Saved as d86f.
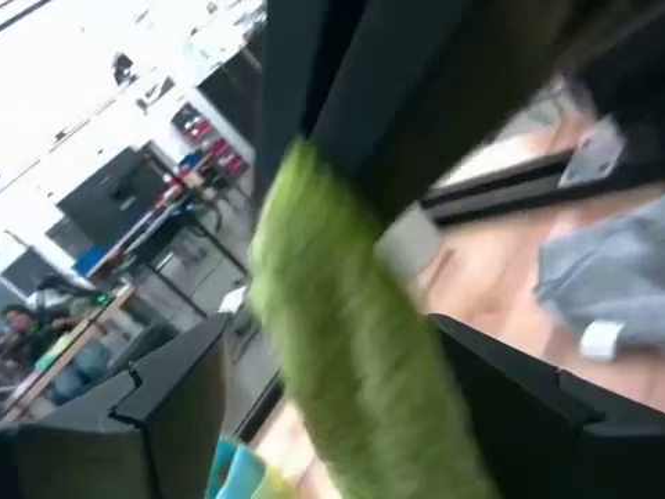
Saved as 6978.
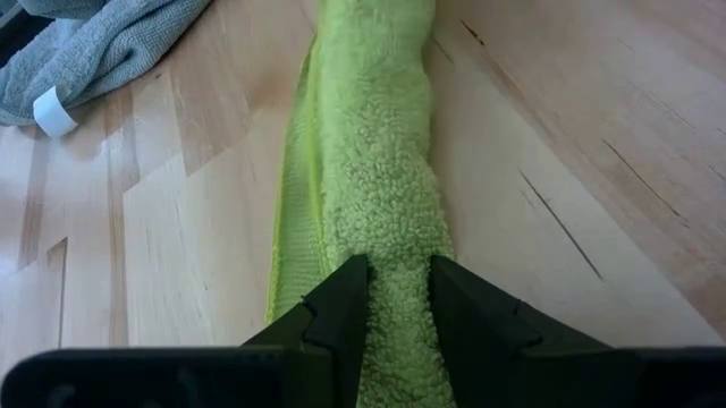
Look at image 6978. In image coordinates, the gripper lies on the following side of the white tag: right.
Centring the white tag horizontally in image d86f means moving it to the left.
